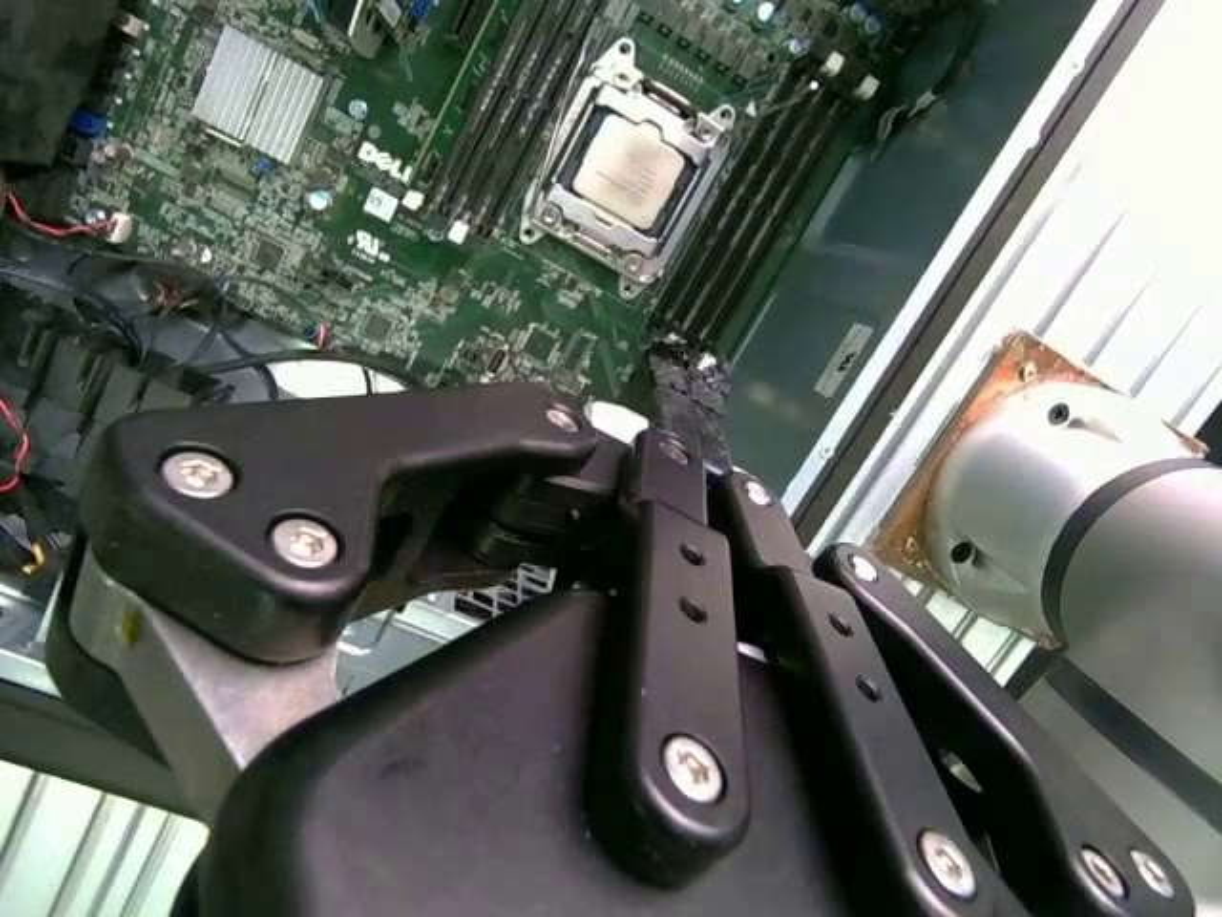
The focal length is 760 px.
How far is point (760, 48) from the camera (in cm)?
35.2
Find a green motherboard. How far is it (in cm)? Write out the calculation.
Location: (358, 167)
Edge pixels: (77, 198), (720, 198)
Span in the image = 720 - 77 = 643 px
Physical span ≈ 29.7 cm
Depth = focal length × physical span / span in the image = 760 × 29.7 / 643 = 35.1 cm
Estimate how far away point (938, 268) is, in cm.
24.2
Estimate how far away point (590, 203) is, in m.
0.360
